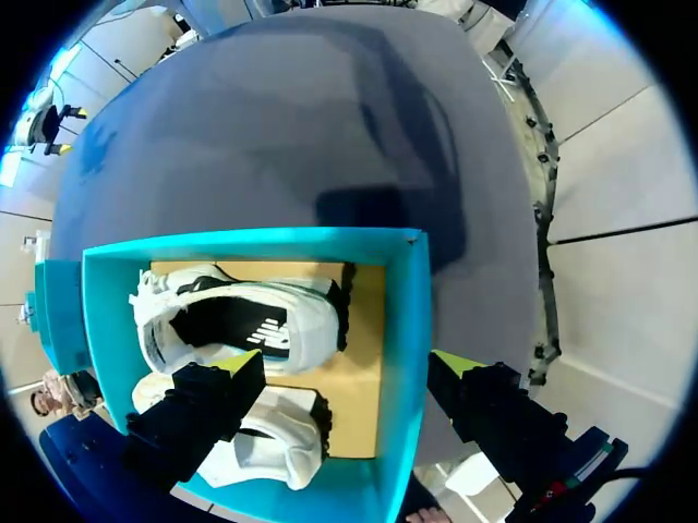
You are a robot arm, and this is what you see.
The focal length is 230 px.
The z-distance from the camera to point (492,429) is 44 mm.
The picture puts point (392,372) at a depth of 187 mm.
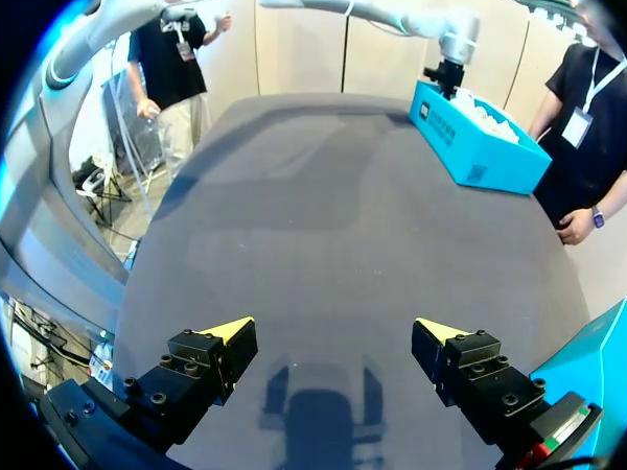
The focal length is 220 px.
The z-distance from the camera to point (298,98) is 712 mm.
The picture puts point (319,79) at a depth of 1379 mm.
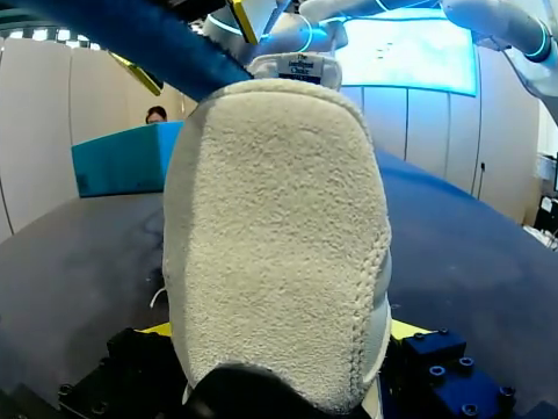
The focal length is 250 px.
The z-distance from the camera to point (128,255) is 225 mm.
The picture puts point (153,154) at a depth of 440 mm.
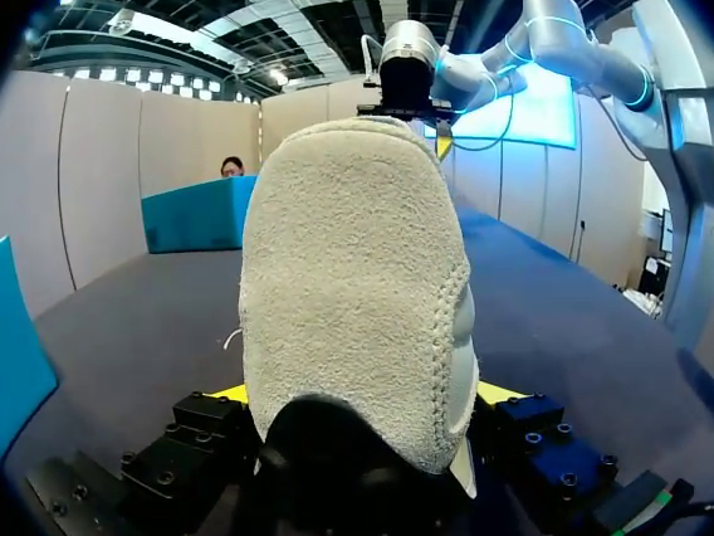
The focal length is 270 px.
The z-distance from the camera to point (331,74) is 3778 mm.
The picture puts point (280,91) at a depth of 4051 mm.
